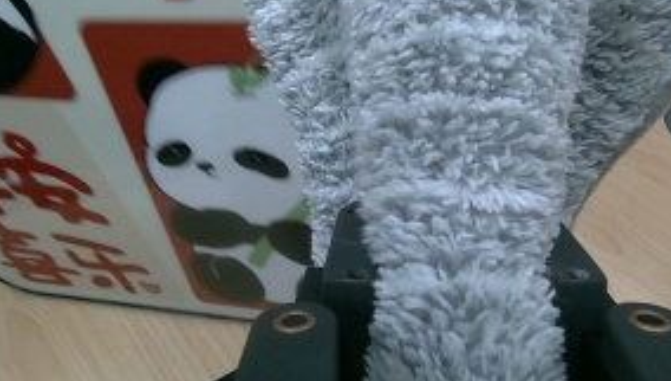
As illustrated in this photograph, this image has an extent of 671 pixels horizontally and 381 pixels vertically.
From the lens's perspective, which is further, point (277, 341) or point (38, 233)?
point (38, 233)

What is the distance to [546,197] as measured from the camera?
74mm

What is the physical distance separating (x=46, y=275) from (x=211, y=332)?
0.106m

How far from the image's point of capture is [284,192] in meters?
0.211

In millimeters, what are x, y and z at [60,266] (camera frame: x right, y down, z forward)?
(-154, 43, 310)

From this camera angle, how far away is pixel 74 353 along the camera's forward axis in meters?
0.321

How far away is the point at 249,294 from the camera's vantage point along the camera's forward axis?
0.275m

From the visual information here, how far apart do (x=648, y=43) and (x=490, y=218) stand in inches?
1.89

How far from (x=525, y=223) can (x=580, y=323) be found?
17mm

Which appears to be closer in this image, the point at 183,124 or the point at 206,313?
the point at 183,124

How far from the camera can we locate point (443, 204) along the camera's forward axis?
7.5 cm

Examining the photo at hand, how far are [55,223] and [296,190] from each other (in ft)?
0.472

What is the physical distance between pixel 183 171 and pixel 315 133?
5.14 inches

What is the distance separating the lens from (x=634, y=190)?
10.89 inches

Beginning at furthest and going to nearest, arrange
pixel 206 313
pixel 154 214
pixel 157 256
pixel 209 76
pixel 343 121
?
pixel 206 313, pixel 157 256, pixel 154 214, pixel 209 76, pixel 343 121

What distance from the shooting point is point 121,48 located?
183mm

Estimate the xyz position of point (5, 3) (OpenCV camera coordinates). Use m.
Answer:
(-0.106, -0.061, 0.184)

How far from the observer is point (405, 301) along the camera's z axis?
74 millimetres

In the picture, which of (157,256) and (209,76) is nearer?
(209,76)

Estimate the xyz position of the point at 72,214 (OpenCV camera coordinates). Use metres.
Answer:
(-0.126, 0.012, 0.265)

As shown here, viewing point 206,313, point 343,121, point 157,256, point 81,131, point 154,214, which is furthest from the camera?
point 206,313

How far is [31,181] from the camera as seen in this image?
25.5 cm

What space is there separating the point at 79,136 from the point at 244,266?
9.0cm
